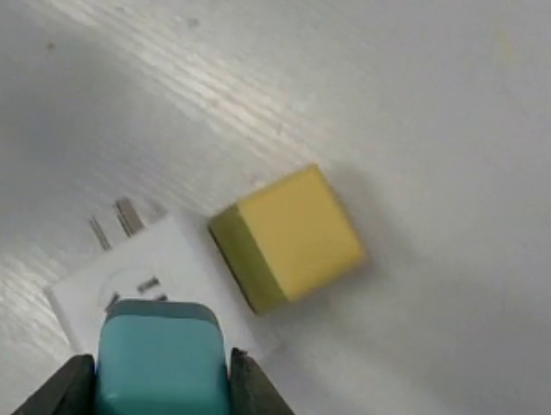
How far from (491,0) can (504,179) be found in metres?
0.07

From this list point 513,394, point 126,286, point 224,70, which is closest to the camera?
point 126,286

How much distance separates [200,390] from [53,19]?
233 millimetres

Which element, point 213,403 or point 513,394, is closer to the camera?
point 213,403

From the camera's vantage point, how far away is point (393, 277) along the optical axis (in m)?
0.28

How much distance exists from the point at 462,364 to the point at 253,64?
0.14 meters

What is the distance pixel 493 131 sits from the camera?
28.3 centimetres

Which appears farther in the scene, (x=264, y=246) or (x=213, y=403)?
(x=264, y=246)

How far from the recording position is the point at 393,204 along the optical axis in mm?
285

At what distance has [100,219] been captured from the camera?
0.979 ft

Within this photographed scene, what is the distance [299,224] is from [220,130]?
0.06m

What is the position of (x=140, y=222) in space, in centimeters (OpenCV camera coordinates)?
(-5.7, 0.7, 29.6)

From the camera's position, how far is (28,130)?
30.5cm

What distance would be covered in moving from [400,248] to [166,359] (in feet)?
0.55

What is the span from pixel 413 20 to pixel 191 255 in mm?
130

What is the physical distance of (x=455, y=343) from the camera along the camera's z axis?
27.9 cm

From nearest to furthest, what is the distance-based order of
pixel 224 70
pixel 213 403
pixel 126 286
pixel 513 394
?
pixel 213 403
pixel 126 286
pixel 513 394
pixel 224 70

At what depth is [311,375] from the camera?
285mm

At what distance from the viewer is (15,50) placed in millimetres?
308

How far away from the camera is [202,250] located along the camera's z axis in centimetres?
23.8

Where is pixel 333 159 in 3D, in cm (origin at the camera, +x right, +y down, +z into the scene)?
(2.2, -1.8, 28.9)

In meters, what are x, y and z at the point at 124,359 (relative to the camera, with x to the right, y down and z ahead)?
(-0.028, 0.028, 0.130)
